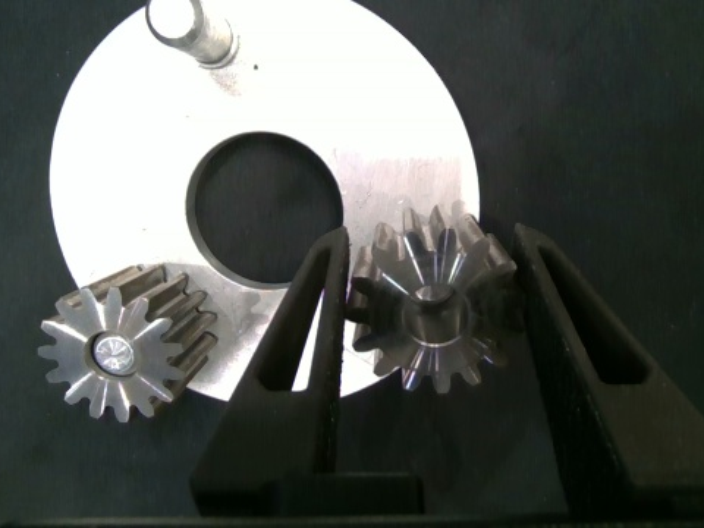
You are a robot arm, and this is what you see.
> Estimate the distance from the camera to the spot at (336, 505). In cm, please.
5.9 cm
> How far is the spot at (622, 47) from me, looking through this camera (cm)?
14.2 cm
> The spot at (254, 502): less than 16 cm from camera?
Yes
> What's the depth to the spot at (176, 233) (cm)?
16.0 cm
